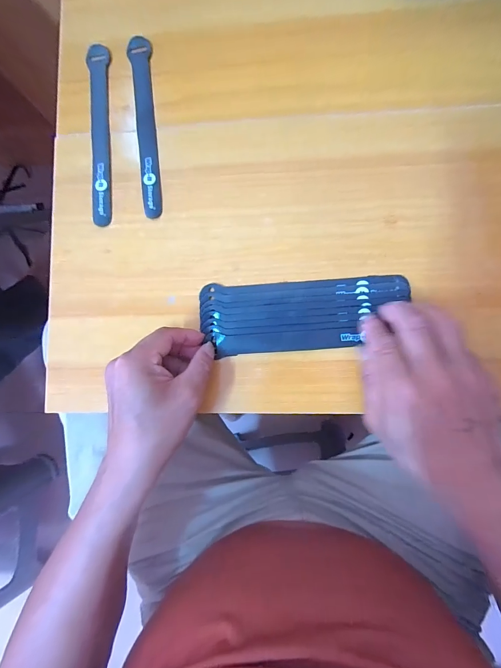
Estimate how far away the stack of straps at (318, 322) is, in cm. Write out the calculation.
Opposite edges: (199, 311), (411, 300)
True span: about 20.7 cm
Span in the image = sqrt((411 - 199)^2 + (311 - 300)^2) = 212 px
Focal length: about 320 px
Depth = focal length * true span / span in the image = 320 * 20.7 / 212 = 31.2 cm
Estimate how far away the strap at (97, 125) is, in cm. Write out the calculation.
Opposite edges: (97, 44), (100, 226)
True span: about 19.6 cm
Span in the image = sqrt((100 - 97)^2 + (226 - 44)^2) = 182 px
Depth = focal length * true span / span in the image = 320 * 19.6 / 182 = 34.5 cm
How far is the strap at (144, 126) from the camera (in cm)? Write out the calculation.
Opposite edges: (138, 36), (150, 219)
True span: about 19.5 cm
Span in the image = sqrt((150 - 138)^2 + (219 - 36)^2) = 183 px
Depth = focal length * true span / span in the image = 320 * 19.5 / 183 = 34.1 cm
